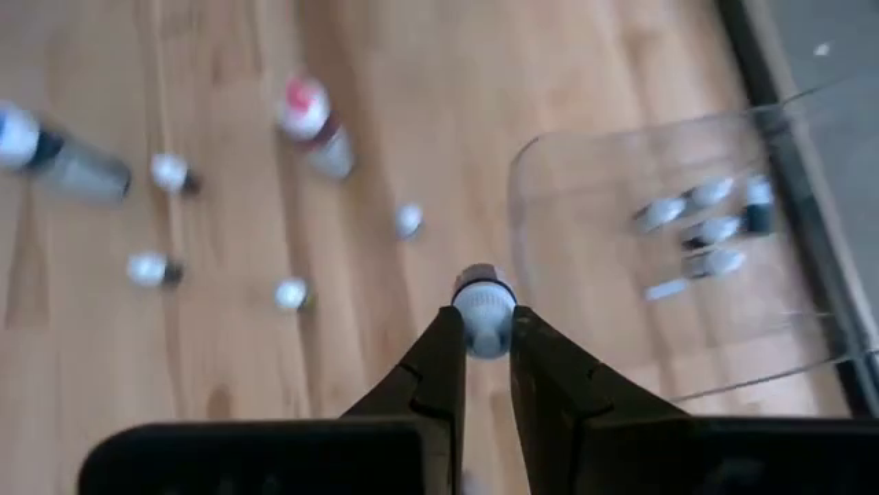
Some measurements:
(1) What lateral direction in this image must the white cap at pixel (x=19, y=125) travel to become aligned with the gripper?
Solution: right
(2) Advancing 100 mm: do the gripper fingertips pass the small bottle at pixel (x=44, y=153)? Yes or no?
Solution: no
(3) Is the small bottle to the left or right of the gripper in the image?
Solution: left
